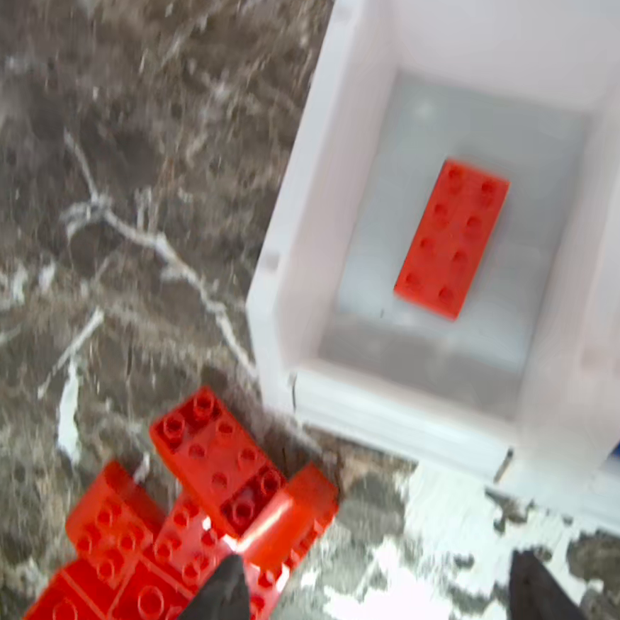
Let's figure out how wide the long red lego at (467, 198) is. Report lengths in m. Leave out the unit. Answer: 0.031
